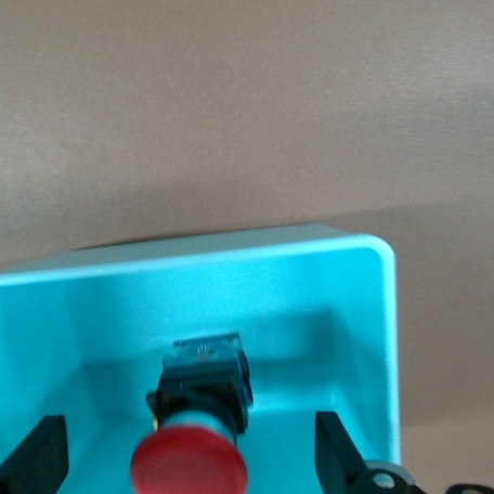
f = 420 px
whats the distance to the red button from the gripper fingers
Measure in mm. No need to be exact. Number only.
35
